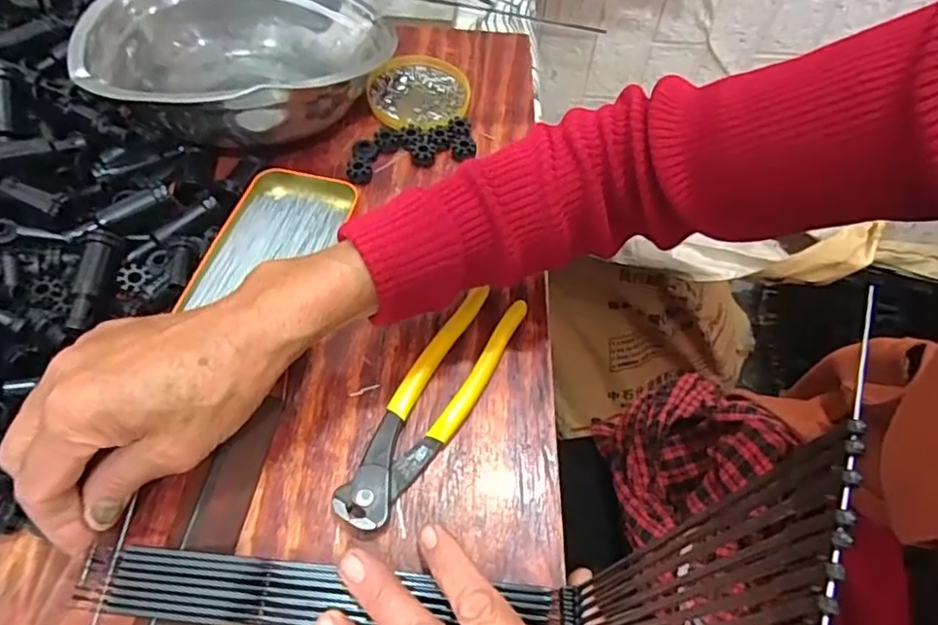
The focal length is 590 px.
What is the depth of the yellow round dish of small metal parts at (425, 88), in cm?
49.3
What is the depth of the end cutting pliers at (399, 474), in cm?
34.3
